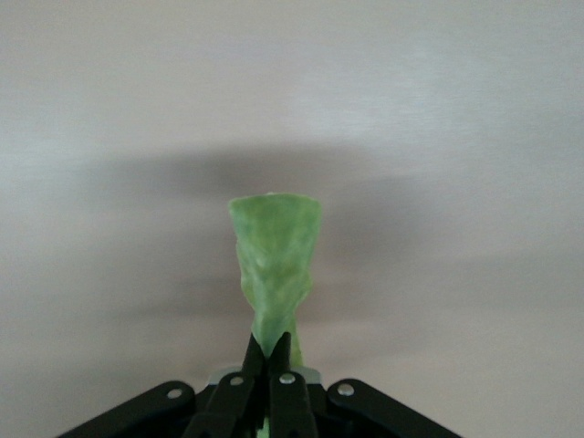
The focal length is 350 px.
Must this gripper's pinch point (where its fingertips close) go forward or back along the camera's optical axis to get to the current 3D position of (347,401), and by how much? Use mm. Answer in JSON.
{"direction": "back", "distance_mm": 60}

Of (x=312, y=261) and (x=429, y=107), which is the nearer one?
(x=429, y=107)

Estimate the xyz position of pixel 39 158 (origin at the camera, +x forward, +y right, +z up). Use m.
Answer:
(0.227, -0.165, 0.040)

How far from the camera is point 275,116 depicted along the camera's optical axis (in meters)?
0.209

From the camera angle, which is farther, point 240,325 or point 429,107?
point 240,325

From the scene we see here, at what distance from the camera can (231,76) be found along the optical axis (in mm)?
207

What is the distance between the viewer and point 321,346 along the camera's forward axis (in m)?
0.238

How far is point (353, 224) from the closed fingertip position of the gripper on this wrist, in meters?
0.092

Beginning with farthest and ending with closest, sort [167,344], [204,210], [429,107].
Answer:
[167,344] > [204,210] > [429,107]

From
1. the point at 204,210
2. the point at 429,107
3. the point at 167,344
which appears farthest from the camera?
the point at 167,344

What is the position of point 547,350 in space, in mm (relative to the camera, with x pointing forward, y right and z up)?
(226, 164, -84)

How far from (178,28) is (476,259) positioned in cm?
22.6

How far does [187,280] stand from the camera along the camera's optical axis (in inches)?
9.30

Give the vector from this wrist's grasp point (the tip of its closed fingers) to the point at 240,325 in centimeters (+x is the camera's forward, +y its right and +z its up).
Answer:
(7.7, -2.6, -1.2)

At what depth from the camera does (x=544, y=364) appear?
0.749 ft

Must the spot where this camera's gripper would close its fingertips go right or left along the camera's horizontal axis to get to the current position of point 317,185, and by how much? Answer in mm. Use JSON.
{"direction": "right", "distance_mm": 25}

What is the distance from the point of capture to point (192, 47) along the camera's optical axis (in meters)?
0.205

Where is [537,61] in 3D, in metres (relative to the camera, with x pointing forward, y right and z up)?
(0.192, 0.133, 0.087)

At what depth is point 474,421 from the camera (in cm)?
24.1

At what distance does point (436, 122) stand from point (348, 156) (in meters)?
0.054

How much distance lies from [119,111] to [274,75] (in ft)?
0.324

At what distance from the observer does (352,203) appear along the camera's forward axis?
0.216 metres

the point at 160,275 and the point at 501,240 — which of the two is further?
the point at 160,275

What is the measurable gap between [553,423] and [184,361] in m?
0.255

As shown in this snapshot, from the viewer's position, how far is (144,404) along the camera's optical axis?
0.103 meters

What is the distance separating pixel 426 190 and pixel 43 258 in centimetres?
25.8

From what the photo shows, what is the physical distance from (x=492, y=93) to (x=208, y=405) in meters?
0.209
